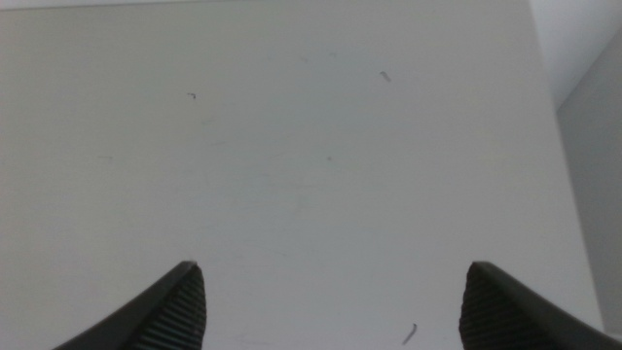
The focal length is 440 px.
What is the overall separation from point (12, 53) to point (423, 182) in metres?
0.482

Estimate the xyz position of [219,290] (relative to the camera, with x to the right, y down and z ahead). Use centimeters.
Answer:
(-8.2, 10.3, 39.6)

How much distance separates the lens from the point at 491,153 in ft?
1.469

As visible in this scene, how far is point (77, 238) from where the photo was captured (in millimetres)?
415

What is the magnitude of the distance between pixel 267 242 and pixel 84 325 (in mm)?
172

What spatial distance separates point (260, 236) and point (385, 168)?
14.2 centimetres

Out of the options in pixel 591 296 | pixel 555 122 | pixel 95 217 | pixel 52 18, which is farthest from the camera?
pixel 52 18

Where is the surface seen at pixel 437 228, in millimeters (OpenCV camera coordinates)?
(119, 51, 415)

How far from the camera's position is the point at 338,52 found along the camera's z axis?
20.20 inches

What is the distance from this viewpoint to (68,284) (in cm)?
39.8

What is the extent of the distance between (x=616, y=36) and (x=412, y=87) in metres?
0.340

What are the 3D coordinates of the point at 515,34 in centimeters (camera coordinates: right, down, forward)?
(23.7, -16.3, 51.4)

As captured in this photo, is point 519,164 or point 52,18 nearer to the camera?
point 519,164

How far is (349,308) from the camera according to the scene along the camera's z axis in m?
0.386

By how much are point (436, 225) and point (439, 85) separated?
0.540ft

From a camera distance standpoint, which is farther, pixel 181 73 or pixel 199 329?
pixel 181 73

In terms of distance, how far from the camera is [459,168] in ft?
1.449

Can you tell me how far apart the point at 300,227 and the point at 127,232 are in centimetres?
16.4

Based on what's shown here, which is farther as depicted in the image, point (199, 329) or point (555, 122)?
point (555, 122)

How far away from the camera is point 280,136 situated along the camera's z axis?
464mm

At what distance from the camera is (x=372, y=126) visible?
0.467 m

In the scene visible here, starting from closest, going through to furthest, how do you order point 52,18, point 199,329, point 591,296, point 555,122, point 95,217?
point 199,329 → point 591,296 → point 95,217 → point 555,122 → point 52,18

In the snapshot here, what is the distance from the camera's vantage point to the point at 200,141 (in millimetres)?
459
